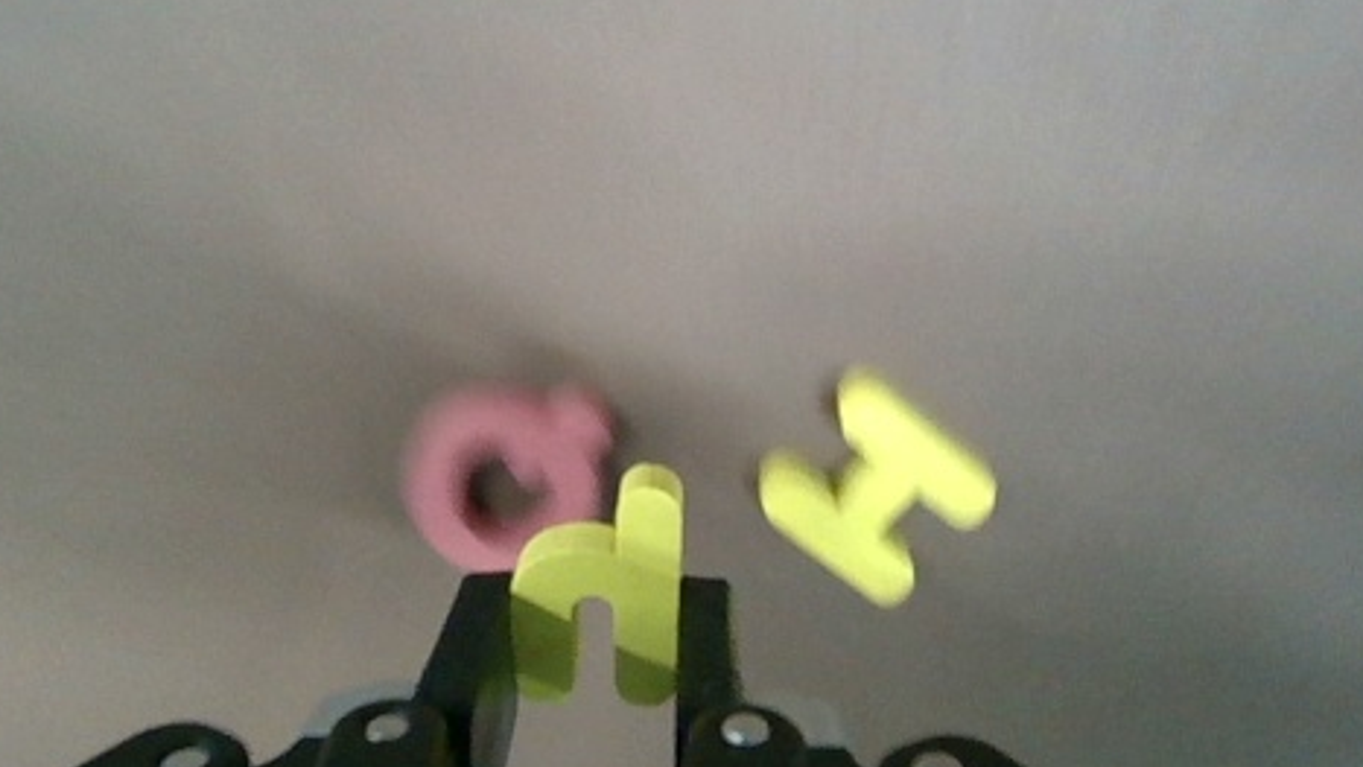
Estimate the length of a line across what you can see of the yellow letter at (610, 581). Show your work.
Real size ~ 2.2 cm
Edges: (515, 578), (678, 584)
Apparent size = sqrt((678 - 515)**2 + (584 - 578)**2) = 163 px
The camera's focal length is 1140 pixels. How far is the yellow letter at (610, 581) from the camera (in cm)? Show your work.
Distance = focal length * real size / apparent size = 1140 * 2.2 / 163 = 15.4 cm
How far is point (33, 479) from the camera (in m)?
0.206
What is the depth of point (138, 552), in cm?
21.0
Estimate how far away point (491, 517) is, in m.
0.205
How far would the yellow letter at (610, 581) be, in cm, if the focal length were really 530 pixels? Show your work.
Distance = focal length * real size / apparent size = 530 * 2.2 / 163 = 7.2 cm
